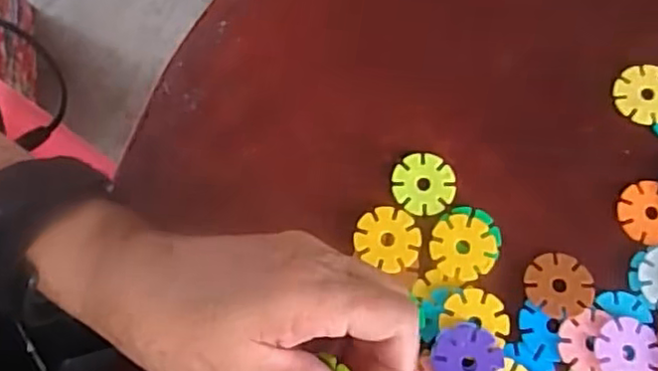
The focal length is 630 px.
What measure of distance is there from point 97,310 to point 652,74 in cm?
28.9

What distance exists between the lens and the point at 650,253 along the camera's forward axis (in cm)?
30.8

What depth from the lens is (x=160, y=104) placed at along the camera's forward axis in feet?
1.081

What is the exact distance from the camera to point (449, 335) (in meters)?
0.291

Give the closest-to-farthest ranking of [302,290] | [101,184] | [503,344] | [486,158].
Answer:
[302,290], [101,184], [503,344], [486,158]

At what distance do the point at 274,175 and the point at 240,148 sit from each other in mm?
23

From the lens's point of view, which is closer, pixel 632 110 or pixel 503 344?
pixel 503 344

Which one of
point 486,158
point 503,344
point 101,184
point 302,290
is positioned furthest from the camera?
point 486,158

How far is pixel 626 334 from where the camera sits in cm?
29.7

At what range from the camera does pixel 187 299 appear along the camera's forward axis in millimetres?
221

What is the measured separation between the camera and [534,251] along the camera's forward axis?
1.022 feet

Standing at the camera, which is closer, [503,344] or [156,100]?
[503,344]

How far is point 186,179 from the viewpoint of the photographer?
32.1cm

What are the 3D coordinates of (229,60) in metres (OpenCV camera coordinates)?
(-0.053, -0.066, 0.334)

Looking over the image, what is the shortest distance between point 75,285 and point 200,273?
4.4 centimetres

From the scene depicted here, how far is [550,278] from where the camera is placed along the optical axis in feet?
1.002

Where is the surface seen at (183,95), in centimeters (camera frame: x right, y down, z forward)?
(-7.6, -4.7, 33.0)

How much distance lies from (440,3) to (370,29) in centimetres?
4.1

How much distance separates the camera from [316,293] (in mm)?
222

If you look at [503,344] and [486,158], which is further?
[486,158]

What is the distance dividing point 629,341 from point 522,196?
83mm

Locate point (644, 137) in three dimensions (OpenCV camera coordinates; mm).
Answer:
(162, -24, 325)
